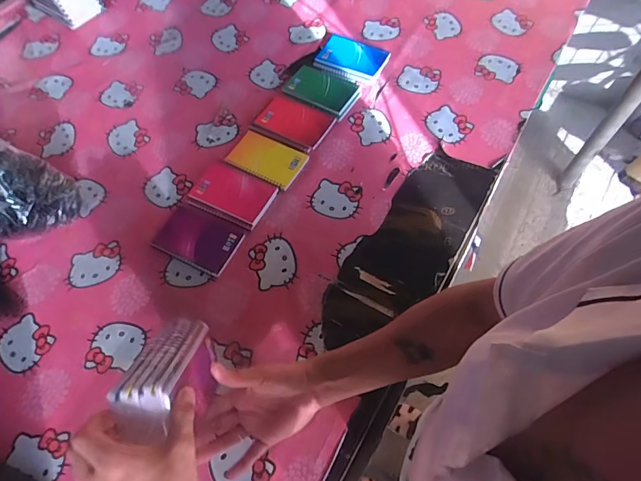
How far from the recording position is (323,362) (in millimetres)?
479

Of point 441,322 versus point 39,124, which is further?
point 39,124

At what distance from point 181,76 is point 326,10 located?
361 mm

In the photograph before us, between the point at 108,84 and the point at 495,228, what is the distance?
1517 millimetres

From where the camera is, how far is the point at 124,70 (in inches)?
34.61

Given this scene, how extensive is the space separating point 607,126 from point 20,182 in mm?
1793

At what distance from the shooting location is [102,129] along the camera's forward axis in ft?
2.64

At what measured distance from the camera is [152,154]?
2.514 feet

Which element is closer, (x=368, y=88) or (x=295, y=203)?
(x=295, y=203)

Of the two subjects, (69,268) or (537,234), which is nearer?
(69,268)

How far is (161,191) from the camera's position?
28.57 inches

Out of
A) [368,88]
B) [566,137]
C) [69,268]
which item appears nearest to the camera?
[69,268]

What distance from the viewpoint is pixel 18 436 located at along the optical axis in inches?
21.78

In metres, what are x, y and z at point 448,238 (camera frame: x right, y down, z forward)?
(0.204, -0.004, 0.652)

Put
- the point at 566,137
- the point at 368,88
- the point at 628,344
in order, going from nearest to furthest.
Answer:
the point at 628,344 < the point at 368,88 < the point at 566,137

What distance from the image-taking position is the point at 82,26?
38.09 inches

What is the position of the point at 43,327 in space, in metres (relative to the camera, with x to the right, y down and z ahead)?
(-0.422, 0.132, 0.624)

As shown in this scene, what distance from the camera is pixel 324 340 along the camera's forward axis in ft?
1.92

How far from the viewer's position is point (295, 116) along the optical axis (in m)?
0.77

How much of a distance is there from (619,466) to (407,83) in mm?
755

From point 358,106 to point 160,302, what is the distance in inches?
19.73

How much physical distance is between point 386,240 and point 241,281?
0.773 ft

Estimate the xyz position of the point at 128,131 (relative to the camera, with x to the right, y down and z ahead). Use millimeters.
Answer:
(-373, -212, 797)
